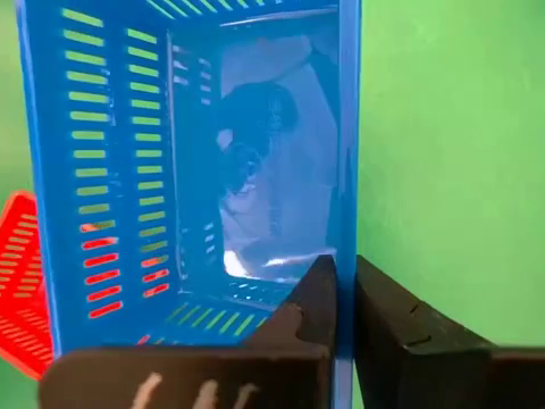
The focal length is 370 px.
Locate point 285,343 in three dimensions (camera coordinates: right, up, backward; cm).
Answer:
(0.2, -2.2, -5.8)

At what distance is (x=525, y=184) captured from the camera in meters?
0.256

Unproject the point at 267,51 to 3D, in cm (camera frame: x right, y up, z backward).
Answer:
(-0.2, 6.7, -16.4)

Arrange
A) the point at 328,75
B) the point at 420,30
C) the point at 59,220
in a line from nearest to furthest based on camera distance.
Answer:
the point at 59,220
the point at 328,75
the point at 420,30

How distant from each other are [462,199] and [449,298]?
7.4 centimetres

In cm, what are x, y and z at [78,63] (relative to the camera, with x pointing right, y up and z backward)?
(-6.8, 5.0, -13.7)

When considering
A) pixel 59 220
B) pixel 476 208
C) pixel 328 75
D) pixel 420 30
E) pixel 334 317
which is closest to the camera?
pixel 334 317

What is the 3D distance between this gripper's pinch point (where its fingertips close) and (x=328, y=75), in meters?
0.089

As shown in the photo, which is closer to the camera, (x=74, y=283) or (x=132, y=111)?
(x=74, y=283)

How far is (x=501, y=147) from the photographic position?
10.47 inches

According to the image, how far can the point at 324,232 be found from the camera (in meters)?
0.164

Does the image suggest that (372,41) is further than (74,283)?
Yes

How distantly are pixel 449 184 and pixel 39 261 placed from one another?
0.356 metres

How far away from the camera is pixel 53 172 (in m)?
0.130

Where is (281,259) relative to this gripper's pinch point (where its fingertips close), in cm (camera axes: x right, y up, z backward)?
(-1.5, -0.6, -6.5)

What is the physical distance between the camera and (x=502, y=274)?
25.0cm

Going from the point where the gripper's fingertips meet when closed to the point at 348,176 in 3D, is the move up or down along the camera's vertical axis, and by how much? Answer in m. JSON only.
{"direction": "up", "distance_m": 0.026}

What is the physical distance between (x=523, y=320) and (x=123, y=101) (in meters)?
0.279

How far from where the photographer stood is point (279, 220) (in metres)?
0.171

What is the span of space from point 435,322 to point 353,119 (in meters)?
0.047

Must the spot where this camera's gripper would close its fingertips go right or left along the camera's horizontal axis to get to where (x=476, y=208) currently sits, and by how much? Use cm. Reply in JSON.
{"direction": "right", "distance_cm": 13.3}

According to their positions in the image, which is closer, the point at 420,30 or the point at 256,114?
the point at 256,114

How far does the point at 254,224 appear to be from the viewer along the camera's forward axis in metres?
0.175

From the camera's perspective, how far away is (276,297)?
17.1cm

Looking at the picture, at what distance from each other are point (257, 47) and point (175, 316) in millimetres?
128

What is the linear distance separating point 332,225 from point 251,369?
0.429 feet

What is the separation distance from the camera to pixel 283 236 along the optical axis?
171 mm
